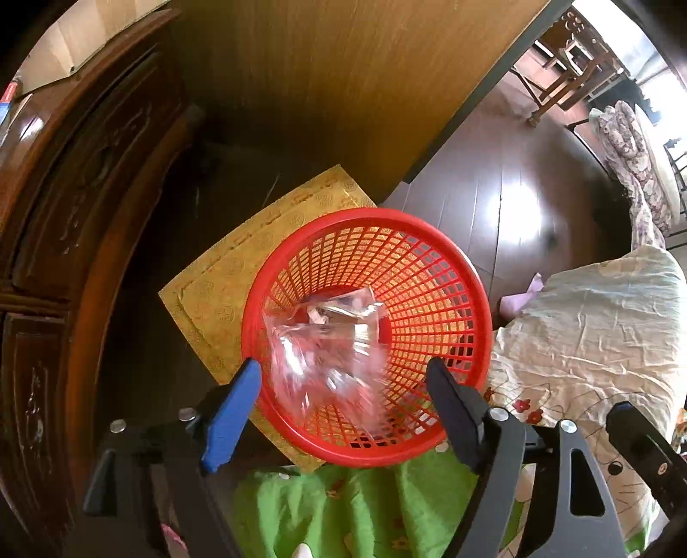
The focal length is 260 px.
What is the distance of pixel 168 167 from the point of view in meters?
0.33

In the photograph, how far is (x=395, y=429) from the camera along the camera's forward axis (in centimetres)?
22.0

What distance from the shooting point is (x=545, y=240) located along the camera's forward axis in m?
0.72

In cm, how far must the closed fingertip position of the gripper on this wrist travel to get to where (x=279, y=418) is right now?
8.9

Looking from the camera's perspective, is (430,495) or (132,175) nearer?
(430,495)

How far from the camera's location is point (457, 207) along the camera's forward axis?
2.157 ft

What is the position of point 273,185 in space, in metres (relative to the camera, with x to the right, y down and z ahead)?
(-0.158, -0.238, 0.548)

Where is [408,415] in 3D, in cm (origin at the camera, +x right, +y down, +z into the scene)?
(6.1, 11.7, 22.5)

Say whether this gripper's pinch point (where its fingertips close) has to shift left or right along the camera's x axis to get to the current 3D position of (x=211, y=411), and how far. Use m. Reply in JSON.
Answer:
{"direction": "left", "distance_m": 0.044}

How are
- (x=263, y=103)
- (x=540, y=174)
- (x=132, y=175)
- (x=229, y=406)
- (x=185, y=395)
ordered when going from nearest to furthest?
1. (x=229, y=406)
2. (x=132, y=175)
3. (x=263, y=103)
4. (x=185, y=395)
5. (x=540, y=174)

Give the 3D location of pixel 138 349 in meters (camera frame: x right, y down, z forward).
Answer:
(-0.460, 0.131, 0.452)

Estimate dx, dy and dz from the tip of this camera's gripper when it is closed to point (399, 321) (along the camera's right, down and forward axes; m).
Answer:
(0.069, 0.003, 0.187)

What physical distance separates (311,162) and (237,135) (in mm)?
189

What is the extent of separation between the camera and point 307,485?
31.1 centimetres

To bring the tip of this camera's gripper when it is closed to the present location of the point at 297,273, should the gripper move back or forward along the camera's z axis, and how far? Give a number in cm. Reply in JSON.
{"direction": "forward", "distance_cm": 11.7}

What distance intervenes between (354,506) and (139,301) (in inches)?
22.53

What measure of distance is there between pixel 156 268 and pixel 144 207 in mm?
206

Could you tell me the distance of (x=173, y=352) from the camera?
1.542 ft

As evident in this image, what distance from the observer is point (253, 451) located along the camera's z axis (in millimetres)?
459

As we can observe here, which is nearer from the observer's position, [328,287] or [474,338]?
[474,338]

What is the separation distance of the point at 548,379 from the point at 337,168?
0.48 m

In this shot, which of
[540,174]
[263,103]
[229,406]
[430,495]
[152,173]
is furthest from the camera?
[540,174]

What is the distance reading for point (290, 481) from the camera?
311mm

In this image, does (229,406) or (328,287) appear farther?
(328,287)

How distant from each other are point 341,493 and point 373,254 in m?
0.32

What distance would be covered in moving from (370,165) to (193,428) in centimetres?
52.5

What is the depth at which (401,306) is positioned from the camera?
1.031 feet
